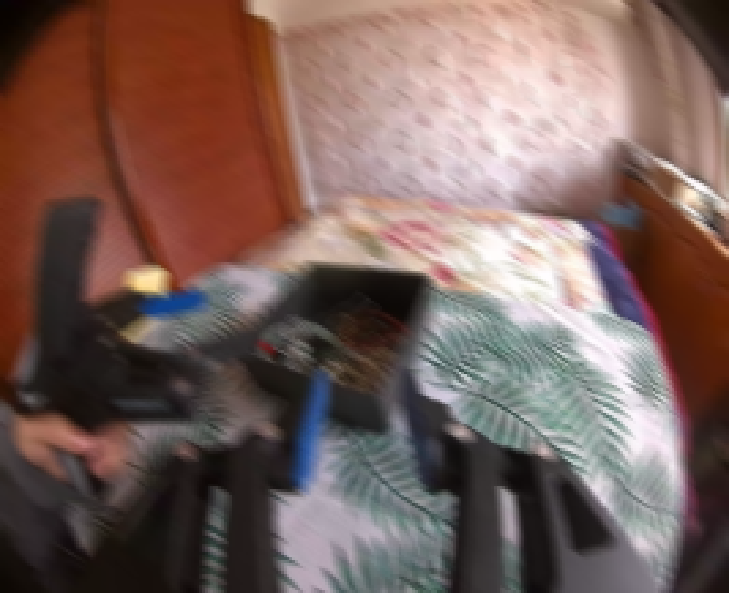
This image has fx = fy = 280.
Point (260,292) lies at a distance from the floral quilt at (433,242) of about 78.6cm.
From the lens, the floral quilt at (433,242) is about 100.6cm away.
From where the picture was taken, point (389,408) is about 17.9cm away.
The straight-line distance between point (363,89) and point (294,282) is 198.5cm.
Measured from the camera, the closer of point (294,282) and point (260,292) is point (294,282).
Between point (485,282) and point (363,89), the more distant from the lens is point (363,89).
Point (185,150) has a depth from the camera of 75.0cm.
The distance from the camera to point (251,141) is 102.9cm.
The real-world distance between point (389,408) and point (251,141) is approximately 128.5cm.
